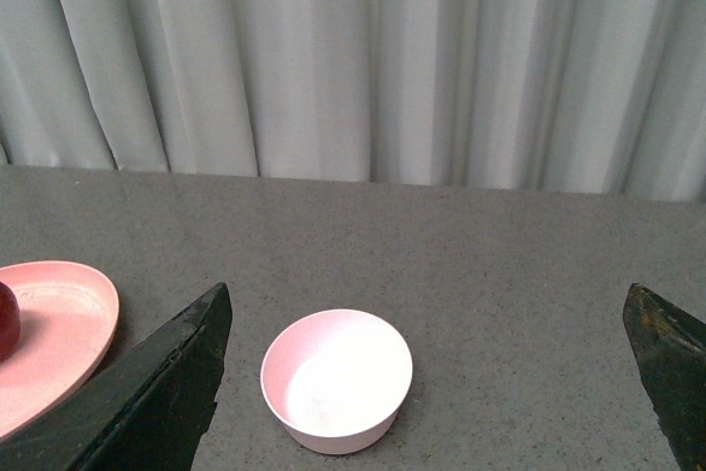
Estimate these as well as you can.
**Question:** fingers -> the pale pink bowl at (336, 381): lateral, vertical, depth (cm)?
**Answer:** 5 centimetres to the left, 29 centimetres down, 21 centimetres forward.

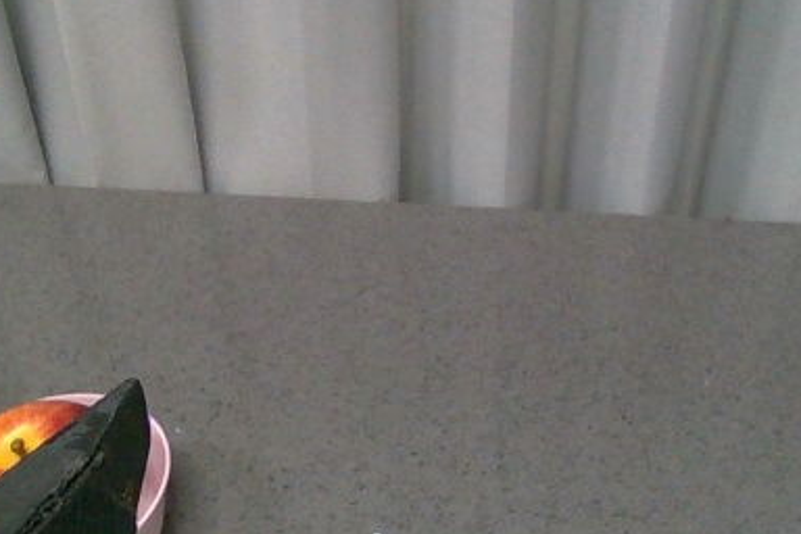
**Question:** fingers -> the apple at (5, 441): lateral, vertical, depth (cm)?
**Answer:** 20 centimetres to the left, 22 centimetres down, 21 centimetres forward.

